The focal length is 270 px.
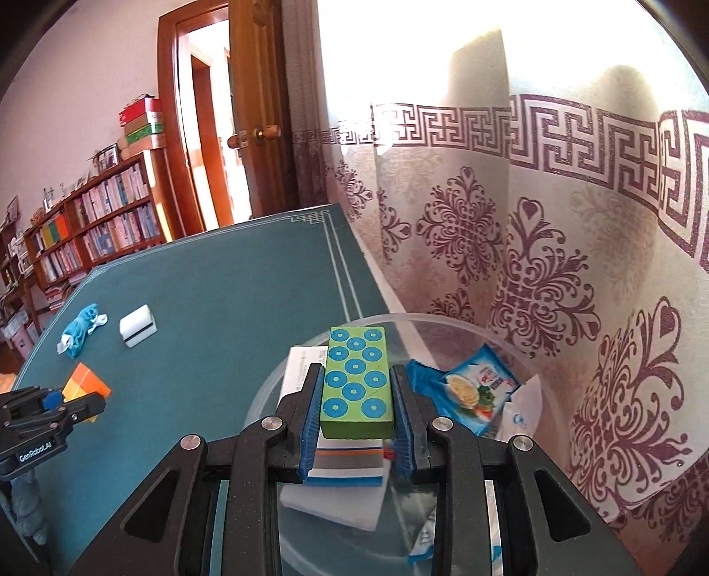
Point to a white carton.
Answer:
(301, 368)

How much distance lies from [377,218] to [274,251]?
197 mm

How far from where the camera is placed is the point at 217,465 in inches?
2.45

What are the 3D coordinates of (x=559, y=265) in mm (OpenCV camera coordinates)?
(140, -24, 148)

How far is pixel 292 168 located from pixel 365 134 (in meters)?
0.768

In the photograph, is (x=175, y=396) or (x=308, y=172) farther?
(x=308, y=172)

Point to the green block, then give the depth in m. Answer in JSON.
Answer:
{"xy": [357, 383], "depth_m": 0.112}

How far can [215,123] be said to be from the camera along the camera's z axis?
77.39 inches

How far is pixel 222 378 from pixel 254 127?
2.611ft

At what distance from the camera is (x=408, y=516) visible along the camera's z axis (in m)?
0.134

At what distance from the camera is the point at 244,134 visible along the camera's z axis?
67.2 centimetres

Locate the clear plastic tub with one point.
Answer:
[443, 322]

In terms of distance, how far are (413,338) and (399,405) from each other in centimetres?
16.0

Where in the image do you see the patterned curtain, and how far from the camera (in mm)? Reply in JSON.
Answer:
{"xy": [554, 266], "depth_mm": 151}

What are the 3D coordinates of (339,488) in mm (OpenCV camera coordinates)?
(-9, 108, 130)

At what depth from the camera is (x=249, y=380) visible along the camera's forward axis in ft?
0.785

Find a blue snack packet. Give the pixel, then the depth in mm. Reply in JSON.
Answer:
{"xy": [470, 395], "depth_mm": 154}

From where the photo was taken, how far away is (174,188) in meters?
1.301

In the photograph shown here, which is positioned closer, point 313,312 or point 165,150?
point 313,312

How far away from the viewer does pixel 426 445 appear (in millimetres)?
72

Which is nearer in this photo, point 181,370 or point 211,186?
point 181,370

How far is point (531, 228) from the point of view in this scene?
0.492 ft
